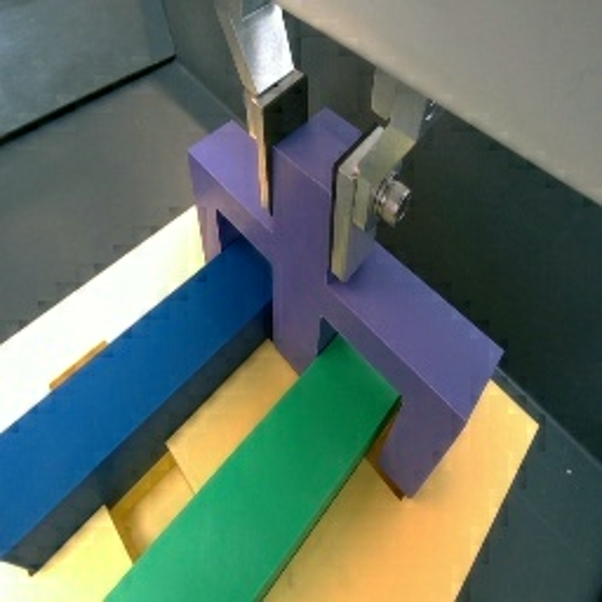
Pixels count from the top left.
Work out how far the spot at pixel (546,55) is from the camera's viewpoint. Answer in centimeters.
5.6 cm from the camera.
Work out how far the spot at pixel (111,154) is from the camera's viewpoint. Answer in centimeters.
36.6 cm from the camera.
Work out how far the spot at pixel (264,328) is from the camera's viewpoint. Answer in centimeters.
20.7 cm from the camera.
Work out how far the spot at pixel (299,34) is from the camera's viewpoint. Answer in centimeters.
30.9 cm from the camera.
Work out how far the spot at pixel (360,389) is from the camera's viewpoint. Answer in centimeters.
17.5 cm from the camera.
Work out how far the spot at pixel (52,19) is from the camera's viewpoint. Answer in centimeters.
38.3 cm from the camera.
